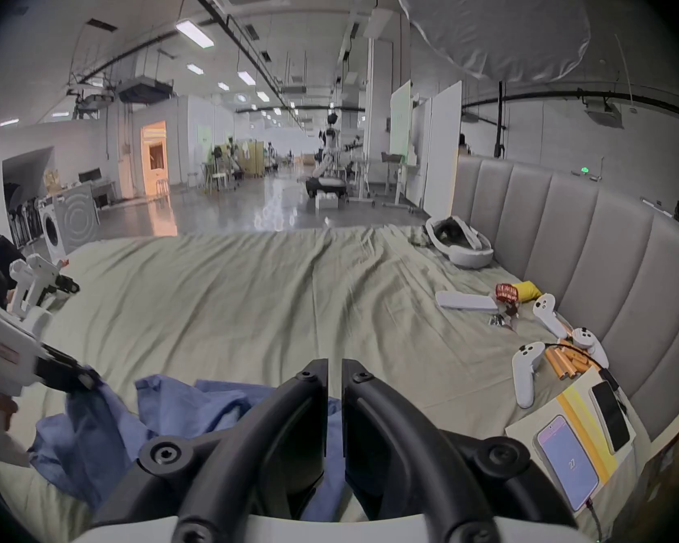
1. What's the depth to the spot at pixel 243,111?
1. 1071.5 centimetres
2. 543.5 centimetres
2
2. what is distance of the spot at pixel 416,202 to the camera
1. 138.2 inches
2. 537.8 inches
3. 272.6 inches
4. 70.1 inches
1
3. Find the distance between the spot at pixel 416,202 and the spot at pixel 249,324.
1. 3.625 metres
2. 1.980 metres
1
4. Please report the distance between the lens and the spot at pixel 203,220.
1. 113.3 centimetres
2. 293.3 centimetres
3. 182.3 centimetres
2
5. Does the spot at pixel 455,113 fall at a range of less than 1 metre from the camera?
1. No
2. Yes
1
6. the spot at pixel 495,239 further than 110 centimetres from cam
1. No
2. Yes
1
